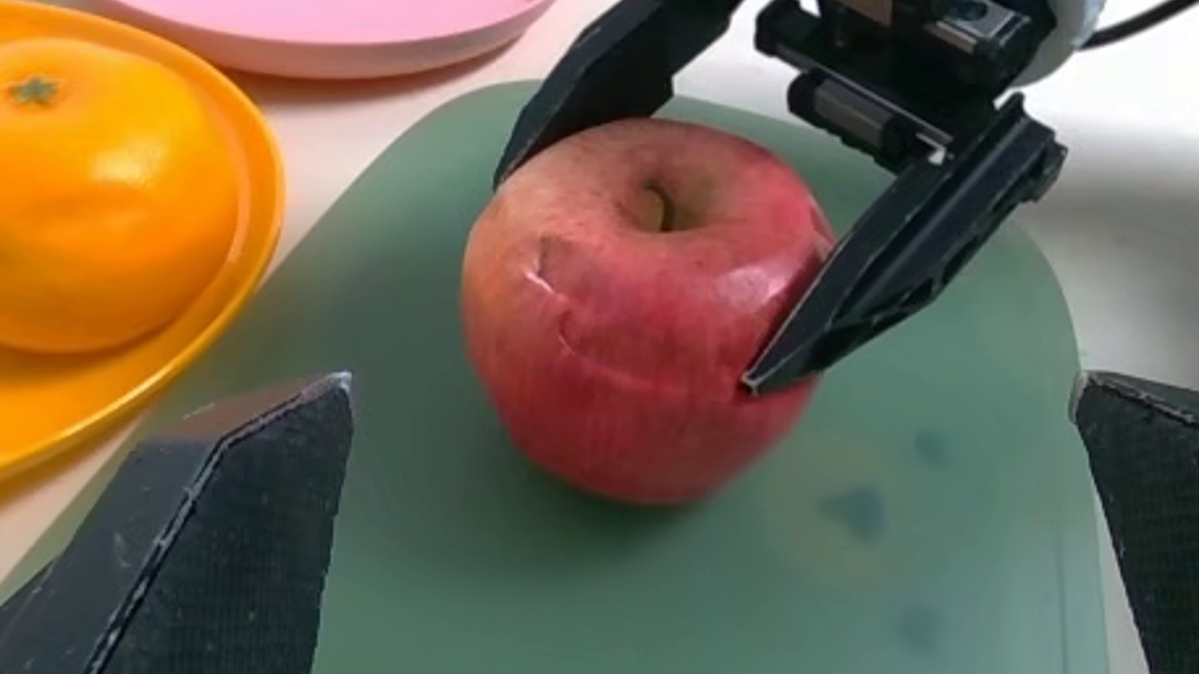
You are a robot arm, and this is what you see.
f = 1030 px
The apple — how wide is it in reality in cm? Round it. Answer in JSON.
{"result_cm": 6}
How far are the apple at pixel (641,255) and the orange at pixel (53,177) from each other in cm? Round it. Answer in JSON.
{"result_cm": 12}
